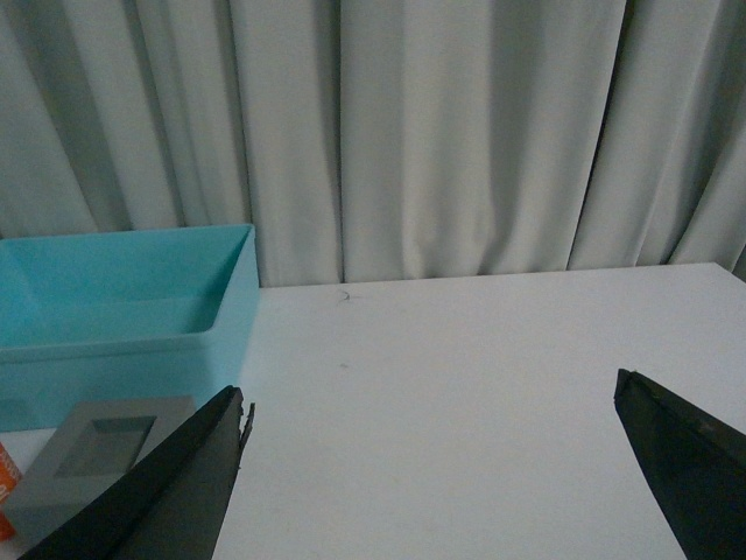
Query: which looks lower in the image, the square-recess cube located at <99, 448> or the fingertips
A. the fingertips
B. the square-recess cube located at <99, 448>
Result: B
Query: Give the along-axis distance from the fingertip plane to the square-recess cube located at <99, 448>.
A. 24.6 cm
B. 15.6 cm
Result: B
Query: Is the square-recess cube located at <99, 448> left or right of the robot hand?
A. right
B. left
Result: B
